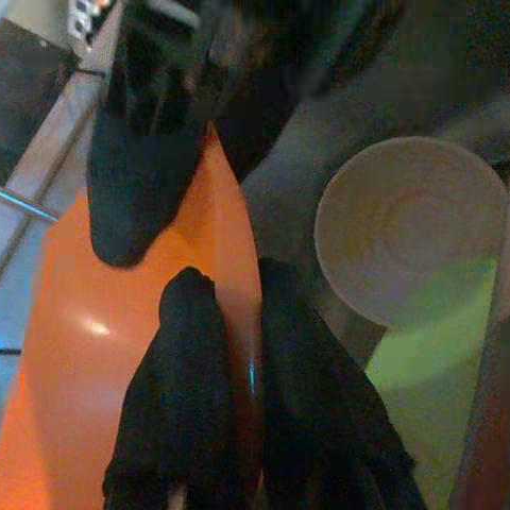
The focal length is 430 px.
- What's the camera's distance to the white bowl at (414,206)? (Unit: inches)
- It's about 15.8 inches away.
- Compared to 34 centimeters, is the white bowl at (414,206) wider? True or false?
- false
